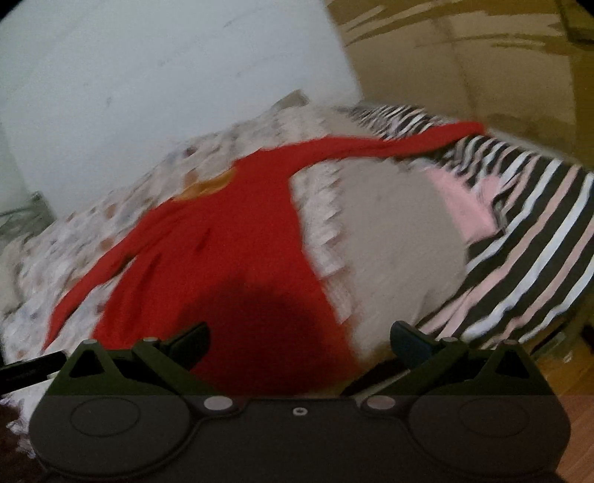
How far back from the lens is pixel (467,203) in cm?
29.9
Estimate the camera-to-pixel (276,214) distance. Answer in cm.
36.2
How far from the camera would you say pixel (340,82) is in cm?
139.0
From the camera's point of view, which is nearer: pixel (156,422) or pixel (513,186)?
pixel (156,422)
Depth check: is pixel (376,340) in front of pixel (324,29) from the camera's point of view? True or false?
True
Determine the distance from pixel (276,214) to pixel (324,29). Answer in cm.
150.8
